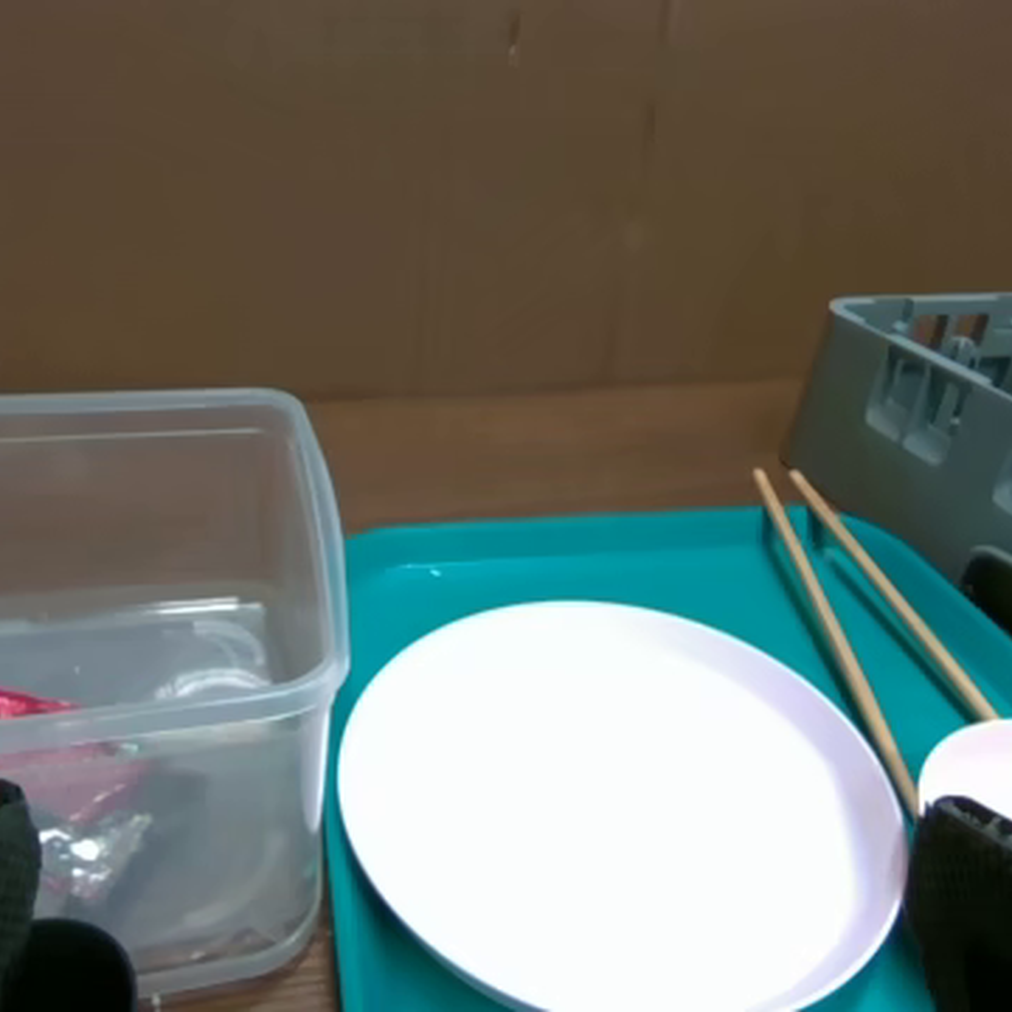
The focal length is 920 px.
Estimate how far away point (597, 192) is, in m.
0.601
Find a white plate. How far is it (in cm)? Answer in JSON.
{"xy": [628, 830], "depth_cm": 30.7}
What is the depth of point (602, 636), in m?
0.378
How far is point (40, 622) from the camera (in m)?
0.383
